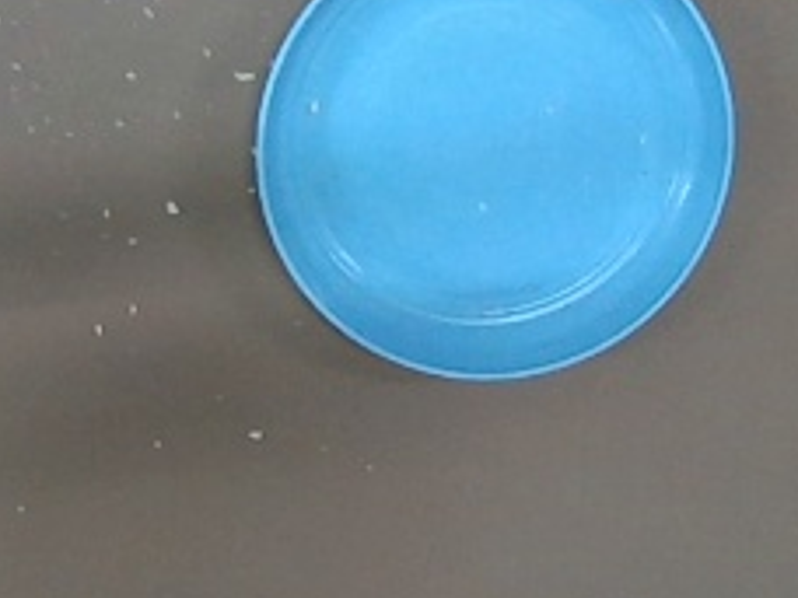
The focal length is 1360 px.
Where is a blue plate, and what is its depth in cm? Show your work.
Pixel: (495, 113)
Edges: (257, 143), (733, 143)
Span in pixels = 733 - 257 = 476 px
Actual span: about 20.0 cm
Depth = focal length * actual span / span in pixels = 1360 * 20.0 / 476 = 57.1 cm
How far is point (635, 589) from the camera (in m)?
0.626
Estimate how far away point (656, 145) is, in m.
0.581
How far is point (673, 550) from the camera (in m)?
0.623
